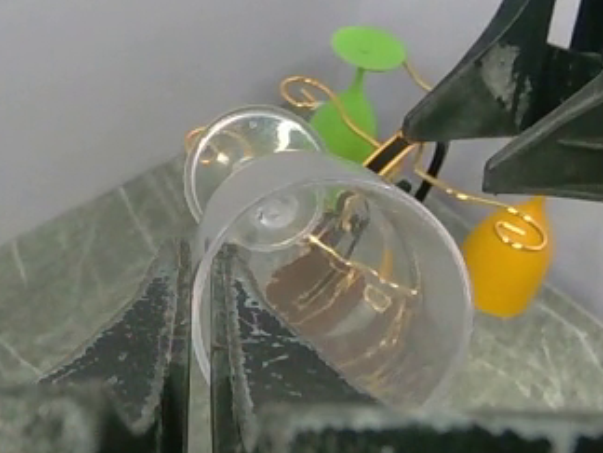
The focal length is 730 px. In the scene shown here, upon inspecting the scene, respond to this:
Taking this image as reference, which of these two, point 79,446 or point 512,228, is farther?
point 512,228

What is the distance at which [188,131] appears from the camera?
923 mm

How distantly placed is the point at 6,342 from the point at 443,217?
56.1 cm

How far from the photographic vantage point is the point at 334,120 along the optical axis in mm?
772

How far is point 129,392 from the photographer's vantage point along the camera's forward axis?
0.075 metres

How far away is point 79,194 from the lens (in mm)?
831

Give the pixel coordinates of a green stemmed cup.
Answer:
(363,69)

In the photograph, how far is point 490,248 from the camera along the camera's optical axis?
0.720 m

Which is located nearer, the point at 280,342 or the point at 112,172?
the point at 280,342

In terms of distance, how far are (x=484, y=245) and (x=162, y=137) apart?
0.401 meters

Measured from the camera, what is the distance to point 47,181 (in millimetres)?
773

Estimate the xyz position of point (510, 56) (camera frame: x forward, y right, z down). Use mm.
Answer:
(376, 105, -86)

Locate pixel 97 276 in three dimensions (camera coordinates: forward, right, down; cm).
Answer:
(78.4, -22.3, 5.5)

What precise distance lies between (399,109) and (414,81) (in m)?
0.052

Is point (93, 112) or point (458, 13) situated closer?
point (93, 112)

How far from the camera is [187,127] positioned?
913 mm

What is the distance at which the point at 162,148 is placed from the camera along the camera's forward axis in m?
0.903

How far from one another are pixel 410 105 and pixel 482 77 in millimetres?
644
